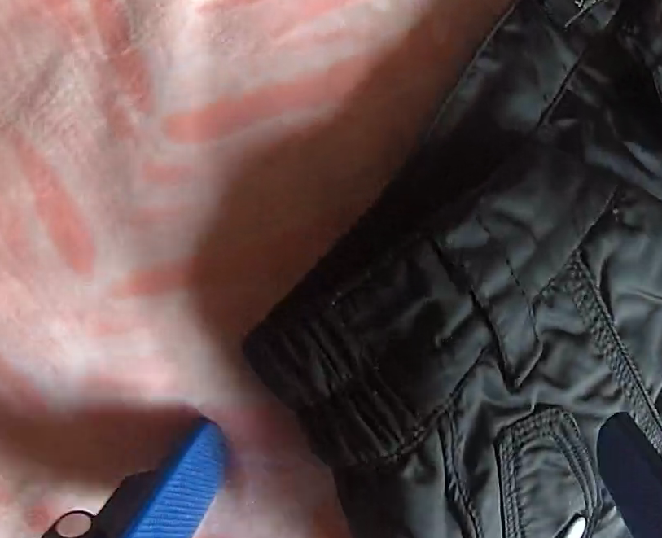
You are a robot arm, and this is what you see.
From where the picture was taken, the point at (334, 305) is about 105mm away.
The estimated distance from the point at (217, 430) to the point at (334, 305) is 38mm.
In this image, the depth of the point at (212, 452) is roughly 100mm.
